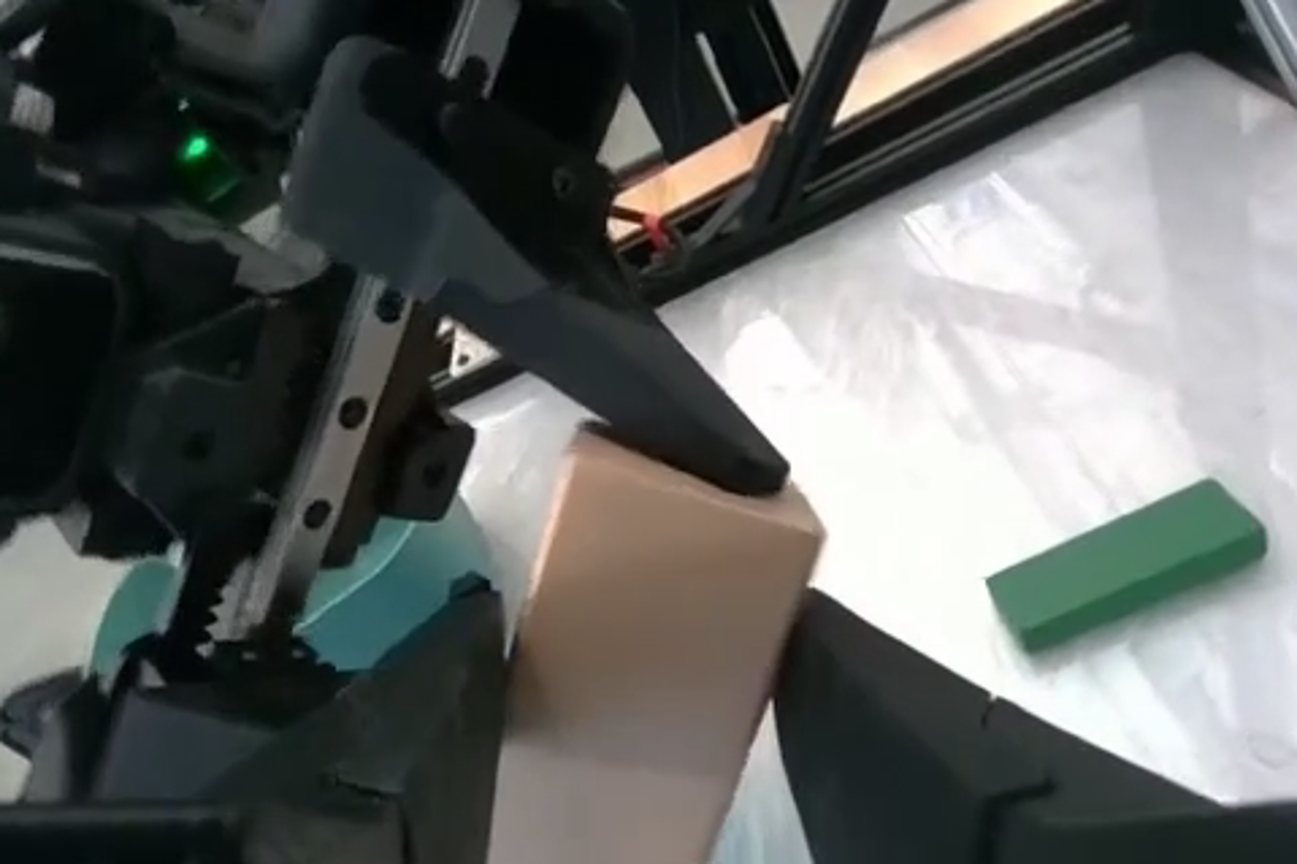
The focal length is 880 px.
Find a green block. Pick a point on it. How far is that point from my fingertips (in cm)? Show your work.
Where the fingertips would meet: at (641, 621), depth ~ 11.0 cm
Green block: at (1187, 540), depth ~ 27.0 cm
Forward = object depth - fingertip depth = 27.0 - 11.0 = 16.0 cm
Right of the fingertips ~ 18.5 cm
Down from the fingertips ~ 0.3 cm
Distance = sqrt(forward**2 + right**2 + down**2) = sqrt(16.0**2 + 18.5**2 + 0.3**2) = 24.5 cm
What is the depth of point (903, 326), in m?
0.423
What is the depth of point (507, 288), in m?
0.119
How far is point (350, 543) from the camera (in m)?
0.174
